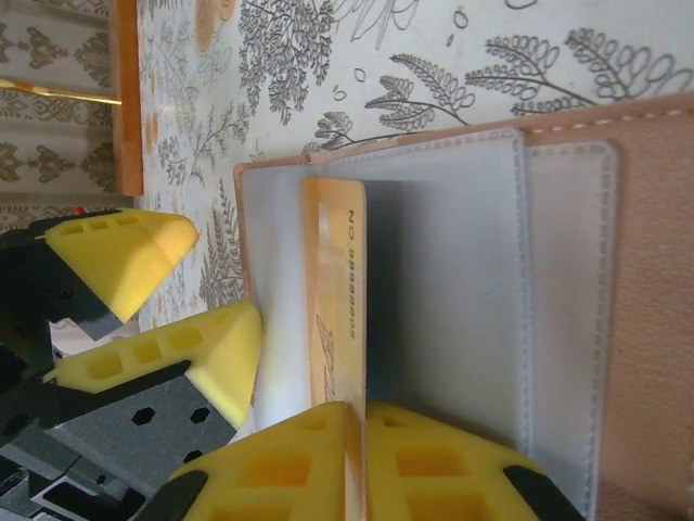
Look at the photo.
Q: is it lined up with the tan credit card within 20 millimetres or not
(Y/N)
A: N
